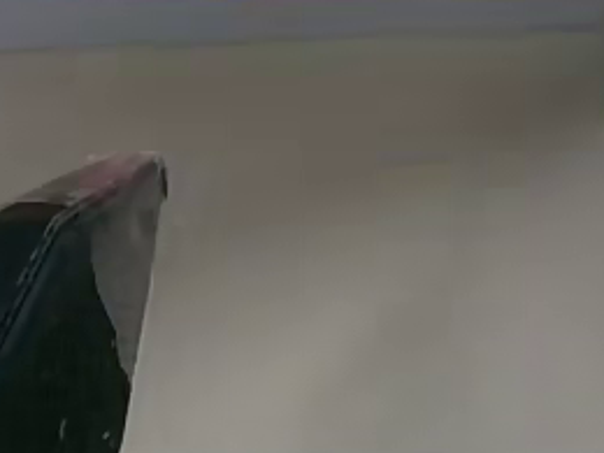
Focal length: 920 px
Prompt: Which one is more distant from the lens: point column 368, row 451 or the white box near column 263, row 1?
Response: The white box near column 263, row 1.

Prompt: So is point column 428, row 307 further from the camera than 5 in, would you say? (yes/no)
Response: Yes.

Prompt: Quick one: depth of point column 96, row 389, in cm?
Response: About 8.1 cm.

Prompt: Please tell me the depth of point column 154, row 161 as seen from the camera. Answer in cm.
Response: About 10.1 cm.

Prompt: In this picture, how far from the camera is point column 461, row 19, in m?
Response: About 0.210 m.

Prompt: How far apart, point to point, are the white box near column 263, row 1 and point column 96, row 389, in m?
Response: About 0.139 m.

